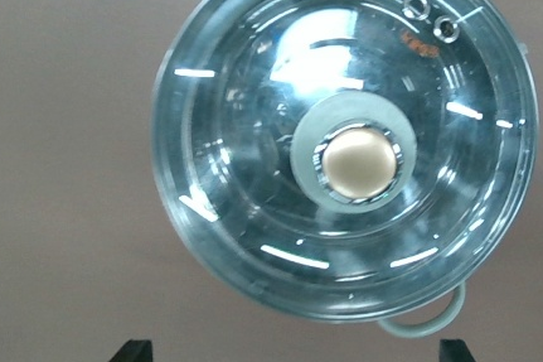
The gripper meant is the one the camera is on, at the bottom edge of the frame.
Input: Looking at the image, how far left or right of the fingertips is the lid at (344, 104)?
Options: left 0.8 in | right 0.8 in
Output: right 0.8 in
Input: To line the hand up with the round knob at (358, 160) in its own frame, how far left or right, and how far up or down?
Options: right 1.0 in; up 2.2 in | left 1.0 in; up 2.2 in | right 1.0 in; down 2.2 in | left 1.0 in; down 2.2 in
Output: right 1.0 in; up 2.2 in
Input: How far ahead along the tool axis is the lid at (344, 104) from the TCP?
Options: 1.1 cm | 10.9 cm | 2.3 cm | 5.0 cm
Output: 10.9 cm
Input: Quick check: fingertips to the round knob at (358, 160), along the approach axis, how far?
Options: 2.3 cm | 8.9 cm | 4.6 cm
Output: 8.9 cm
